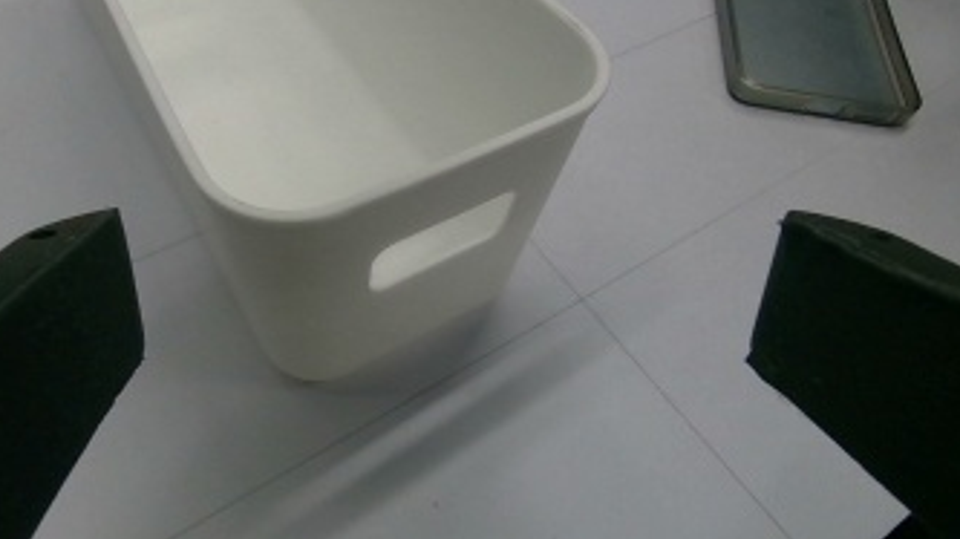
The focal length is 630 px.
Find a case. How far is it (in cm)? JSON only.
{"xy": [811, 27], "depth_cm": 31.0}
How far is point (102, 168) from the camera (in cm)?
23.9
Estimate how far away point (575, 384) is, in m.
0.202
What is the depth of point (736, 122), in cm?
27.2
